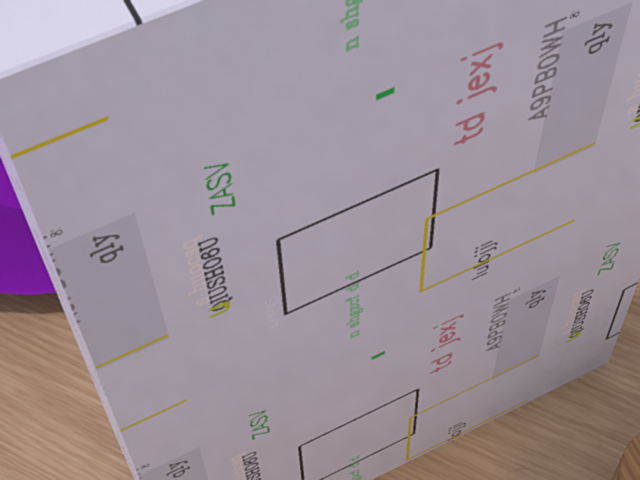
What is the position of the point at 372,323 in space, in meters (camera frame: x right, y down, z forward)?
(0.016, 0.026, 0.394)

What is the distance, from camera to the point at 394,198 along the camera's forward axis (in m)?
0.340

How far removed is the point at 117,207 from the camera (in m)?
0.284

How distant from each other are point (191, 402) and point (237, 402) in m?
0.020

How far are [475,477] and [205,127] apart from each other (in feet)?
0.900

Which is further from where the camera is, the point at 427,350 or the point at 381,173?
the point at 427,350

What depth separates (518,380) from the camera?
1.630 ft

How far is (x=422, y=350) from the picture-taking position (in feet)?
1.407

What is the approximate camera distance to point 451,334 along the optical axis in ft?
1.410

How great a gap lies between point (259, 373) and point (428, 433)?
132mm

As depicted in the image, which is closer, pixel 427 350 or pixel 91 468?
pixel 427 350

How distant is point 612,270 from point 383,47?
200mm

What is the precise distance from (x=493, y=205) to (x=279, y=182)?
0.088 m

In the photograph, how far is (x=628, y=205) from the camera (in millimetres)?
416

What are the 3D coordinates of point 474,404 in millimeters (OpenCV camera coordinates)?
(61, 65, 494)

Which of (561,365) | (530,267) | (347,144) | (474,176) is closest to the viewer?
(347,144)

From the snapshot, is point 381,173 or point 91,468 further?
point 91,468

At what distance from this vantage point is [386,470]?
1.660ft

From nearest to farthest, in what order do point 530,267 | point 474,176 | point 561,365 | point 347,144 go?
point 347,144, point 474,176, point 530,267, point 561,365

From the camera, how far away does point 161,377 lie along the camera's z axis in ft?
1.169

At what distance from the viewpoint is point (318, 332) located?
381mm

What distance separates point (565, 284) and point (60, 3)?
0.249 meters

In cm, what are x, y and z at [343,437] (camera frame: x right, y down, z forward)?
(0.9, 7.2, 45.7)
